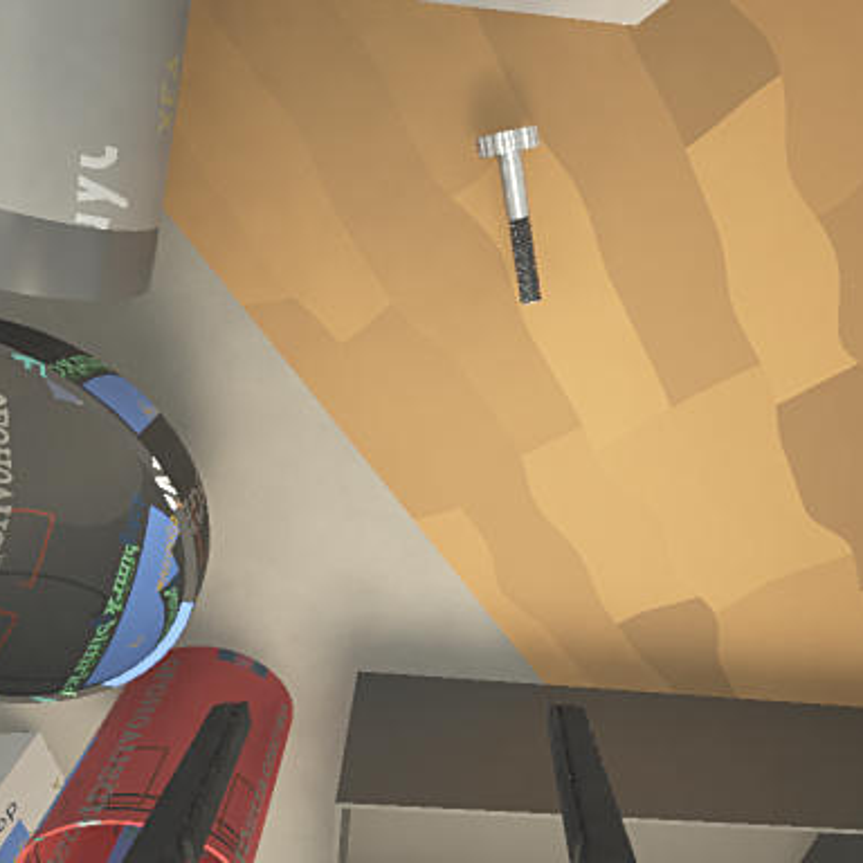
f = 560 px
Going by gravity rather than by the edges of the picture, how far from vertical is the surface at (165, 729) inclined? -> 0°.
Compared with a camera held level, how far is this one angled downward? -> 65°.
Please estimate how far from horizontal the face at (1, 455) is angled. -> 0°.
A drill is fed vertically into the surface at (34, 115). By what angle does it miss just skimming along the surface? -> 60°.
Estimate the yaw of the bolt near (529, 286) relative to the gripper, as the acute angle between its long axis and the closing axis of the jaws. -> 78°.
